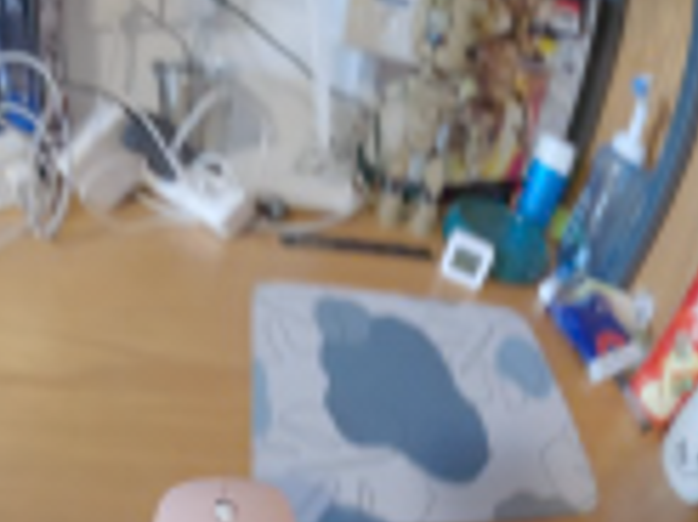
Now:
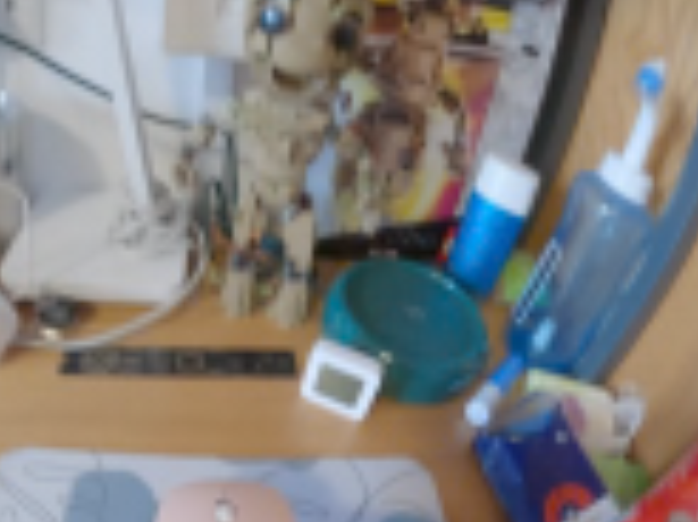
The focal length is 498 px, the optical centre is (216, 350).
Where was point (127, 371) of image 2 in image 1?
[328, 249]
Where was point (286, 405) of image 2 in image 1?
[432, 275]
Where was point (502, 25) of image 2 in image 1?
[551, 50]
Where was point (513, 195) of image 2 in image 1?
[560, 161]
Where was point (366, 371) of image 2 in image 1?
[484, 249]
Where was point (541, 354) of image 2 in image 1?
[582, 267]
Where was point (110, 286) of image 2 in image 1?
[306, 196]
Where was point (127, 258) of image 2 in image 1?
[312, 181]
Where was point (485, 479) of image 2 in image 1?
[558, 329]
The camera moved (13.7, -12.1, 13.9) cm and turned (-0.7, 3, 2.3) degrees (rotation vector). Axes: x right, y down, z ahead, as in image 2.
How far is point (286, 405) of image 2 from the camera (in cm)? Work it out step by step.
Match in image 1: (432, 275)
Lens distortion: too large to triangulate
Depth ≈ 31.1 cm
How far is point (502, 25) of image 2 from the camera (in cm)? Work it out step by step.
Match in image 1: (551, 50)
Lens distortion: too large to triangulate
Depth ≈ 25.2 cm
